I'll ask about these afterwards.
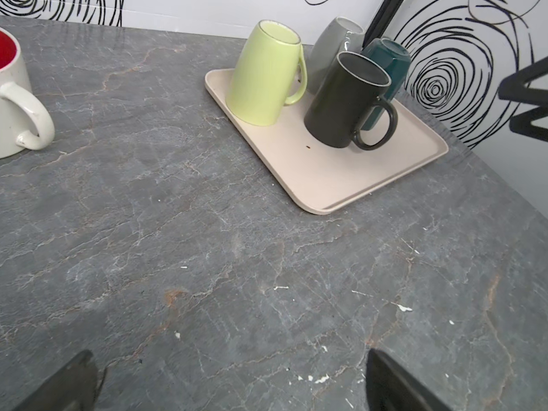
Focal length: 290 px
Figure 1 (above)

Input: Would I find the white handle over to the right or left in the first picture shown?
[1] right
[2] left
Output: 2
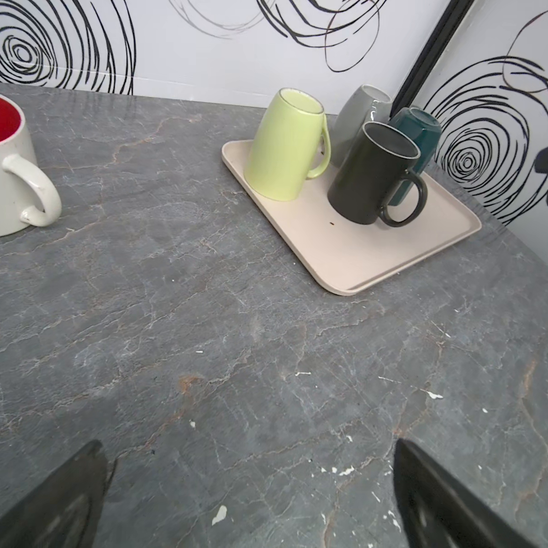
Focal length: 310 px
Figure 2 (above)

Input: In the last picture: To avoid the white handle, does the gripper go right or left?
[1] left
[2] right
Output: 2
